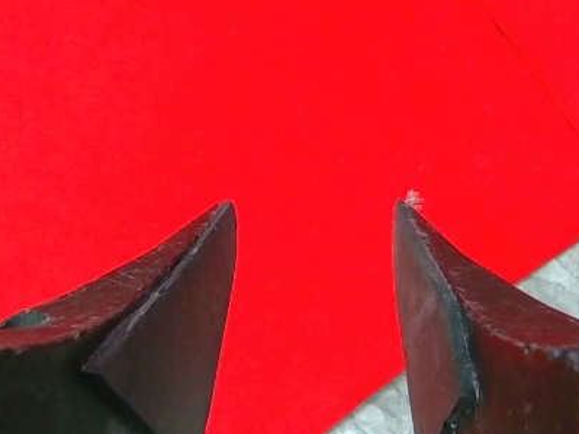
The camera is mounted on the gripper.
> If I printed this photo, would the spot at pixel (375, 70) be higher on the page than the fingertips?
yes
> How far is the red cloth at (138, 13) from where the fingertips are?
~18.5 cm
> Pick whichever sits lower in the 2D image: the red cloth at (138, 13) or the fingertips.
the fingertips
